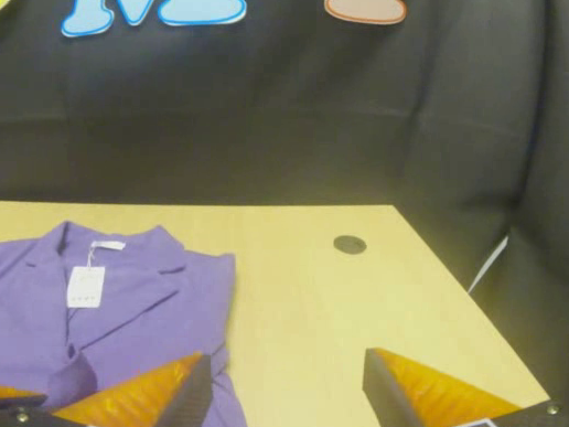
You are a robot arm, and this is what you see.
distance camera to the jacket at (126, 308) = 0.379 m
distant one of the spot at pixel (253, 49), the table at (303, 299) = the spot at pixel (253, 49)
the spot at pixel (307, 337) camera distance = 0.363 m
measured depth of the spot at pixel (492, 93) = 0.567 m
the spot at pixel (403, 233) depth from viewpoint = 0.582 m
